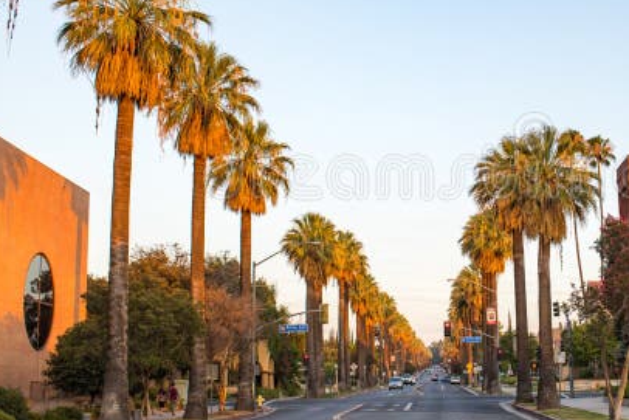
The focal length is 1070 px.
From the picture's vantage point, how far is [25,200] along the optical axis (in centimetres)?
5068

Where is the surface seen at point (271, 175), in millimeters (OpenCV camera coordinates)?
(-2196, -1801, 56572)

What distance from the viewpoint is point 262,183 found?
5551 centimetres

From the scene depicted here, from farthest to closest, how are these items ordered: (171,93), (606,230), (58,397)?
(58,397)
(171,93)
(606,230)

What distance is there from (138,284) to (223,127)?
7508mm

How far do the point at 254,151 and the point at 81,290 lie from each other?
13.0 m

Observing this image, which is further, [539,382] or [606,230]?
[539,382]

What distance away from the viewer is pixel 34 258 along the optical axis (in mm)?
52167

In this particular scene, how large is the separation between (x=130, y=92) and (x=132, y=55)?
4.26 feet

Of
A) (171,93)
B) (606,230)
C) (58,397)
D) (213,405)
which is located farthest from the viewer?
(213,405)

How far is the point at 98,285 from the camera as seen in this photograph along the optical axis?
46.6 meters

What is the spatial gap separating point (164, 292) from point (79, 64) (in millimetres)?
11757

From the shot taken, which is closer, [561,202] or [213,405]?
[561,202]

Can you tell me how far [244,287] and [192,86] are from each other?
1458 centimetres

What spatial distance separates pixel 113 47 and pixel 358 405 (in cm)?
3152

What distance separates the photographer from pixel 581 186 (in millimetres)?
48725

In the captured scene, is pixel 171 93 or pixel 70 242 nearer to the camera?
pixel 171 93

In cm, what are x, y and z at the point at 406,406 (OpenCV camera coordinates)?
(493, 1045, 5717)

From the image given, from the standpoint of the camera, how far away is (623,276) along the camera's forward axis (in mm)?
30196

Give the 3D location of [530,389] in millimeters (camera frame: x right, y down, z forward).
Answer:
(11688, 9746, 57461)

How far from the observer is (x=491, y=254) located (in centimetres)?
7786

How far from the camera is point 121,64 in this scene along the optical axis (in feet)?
120

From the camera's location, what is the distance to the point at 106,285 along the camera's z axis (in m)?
46.7
